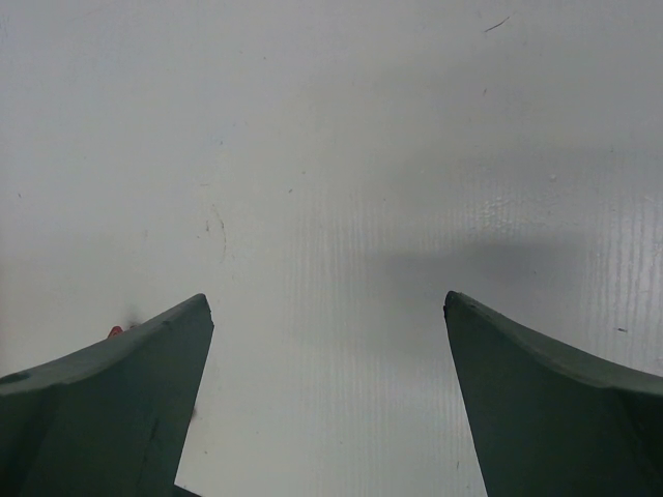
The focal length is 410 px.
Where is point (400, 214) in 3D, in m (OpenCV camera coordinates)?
(0.043, -0.024, 0.261)

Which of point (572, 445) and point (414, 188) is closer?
point (572, 445)

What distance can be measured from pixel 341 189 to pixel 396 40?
104 millimetres

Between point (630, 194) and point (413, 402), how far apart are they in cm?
17.3

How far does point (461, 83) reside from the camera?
247 millimetres

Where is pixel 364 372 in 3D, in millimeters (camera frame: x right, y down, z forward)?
(21, 83, 280)

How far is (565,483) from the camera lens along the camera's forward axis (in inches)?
3.03

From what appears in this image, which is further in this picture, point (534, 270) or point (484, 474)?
point (534, 270)

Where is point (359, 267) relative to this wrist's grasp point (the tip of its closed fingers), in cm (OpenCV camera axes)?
(1.9, -0.7, 12.6)

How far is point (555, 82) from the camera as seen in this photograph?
0.736ft

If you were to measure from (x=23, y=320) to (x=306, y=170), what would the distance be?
0.429 metres

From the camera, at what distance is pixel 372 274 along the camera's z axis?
271 mm

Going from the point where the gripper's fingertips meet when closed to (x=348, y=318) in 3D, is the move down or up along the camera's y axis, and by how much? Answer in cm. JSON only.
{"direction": "down", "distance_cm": 2.9}

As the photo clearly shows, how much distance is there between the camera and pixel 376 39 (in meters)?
0.272

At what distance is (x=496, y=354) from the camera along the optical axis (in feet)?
0.345

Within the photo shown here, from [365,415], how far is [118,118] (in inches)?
13.92

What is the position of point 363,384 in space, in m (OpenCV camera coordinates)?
(0.021, 0.092, 0.282)

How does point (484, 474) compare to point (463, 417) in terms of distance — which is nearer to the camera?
point (484, 474)

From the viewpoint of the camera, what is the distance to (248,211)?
0.322m

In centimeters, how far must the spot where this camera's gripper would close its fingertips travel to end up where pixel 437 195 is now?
13.1

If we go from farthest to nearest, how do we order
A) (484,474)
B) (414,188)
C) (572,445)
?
(414,188)
(484,474)
(572,445)

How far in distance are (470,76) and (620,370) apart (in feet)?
0.695

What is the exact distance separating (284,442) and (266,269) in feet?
0.452

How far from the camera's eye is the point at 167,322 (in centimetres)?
11.1

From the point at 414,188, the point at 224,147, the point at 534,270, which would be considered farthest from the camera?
the point at 224,147

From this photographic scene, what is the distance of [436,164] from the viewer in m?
0.252

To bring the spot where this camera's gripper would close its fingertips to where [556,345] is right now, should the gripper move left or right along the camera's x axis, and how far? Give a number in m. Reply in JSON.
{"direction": "right", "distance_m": 0.054}
